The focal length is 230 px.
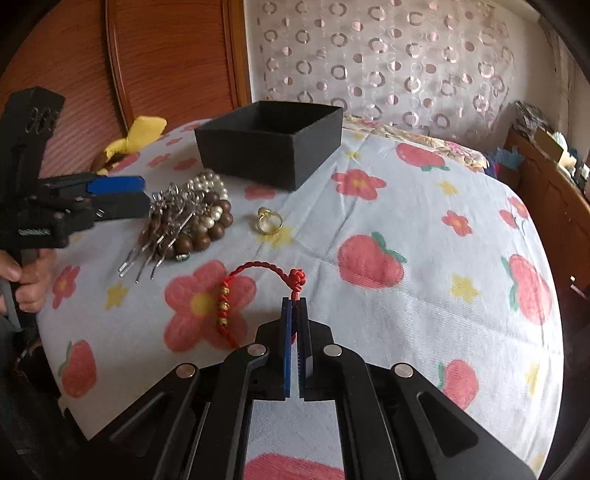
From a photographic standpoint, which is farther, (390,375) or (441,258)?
(441,258)

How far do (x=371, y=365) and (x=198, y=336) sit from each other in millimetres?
99

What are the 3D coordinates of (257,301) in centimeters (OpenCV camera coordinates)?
(-2.2, 3.2, 13.7)

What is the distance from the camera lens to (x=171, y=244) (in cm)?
15.3

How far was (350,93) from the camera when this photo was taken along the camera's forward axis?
5.299ft

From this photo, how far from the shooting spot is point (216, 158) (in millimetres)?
226

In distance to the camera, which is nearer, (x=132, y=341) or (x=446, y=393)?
(x=446, y=393)

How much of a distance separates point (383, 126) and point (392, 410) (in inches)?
55.01

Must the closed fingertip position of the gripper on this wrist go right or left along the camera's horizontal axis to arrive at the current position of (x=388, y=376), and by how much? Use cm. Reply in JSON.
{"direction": "right", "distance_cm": 3.3}

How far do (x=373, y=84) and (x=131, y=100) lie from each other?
1782 millimetres

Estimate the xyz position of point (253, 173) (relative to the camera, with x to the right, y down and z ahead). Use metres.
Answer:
(-0.040, -0.075, 0.216)

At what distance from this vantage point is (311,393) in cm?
6.7

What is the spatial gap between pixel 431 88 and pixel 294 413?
2.134m

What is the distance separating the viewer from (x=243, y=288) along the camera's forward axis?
14.3cm

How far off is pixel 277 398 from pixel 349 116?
1.500 metres

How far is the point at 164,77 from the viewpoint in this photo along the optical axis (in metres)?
0.661

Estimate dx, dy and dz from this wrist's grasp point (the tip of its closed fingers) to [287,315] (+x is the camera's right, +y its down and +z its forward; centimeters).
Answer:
(-0.4, -0.6, -2.6)

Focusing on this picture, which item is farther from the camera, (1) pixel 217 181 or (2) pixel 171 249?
(1) pixel 217 181

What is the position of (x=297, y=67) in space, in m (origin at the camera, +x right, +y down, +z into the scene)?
(0.031, -1.658, 1.593)

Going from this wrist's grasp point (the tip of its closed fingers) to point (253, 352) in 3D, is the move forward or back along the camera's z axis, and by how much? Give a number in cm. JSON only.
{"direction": "back", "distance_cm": 5.2}

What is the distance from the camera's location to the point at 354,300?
0.440 feet

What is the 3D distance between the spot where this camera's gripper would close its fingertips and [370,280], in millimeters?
54

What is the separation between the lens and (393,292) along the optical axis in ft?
0.446

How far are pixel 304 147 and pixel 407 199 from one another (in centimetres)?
11.1

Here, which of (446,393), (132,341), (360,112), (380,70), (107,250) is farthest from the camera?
(360,112)

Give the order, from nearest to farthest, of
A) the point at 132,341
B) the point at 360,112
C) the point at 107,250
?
the point at 132,341 < the point at 107,250 < the point at 360,112

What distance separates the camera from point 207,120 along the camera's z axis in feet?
1.399
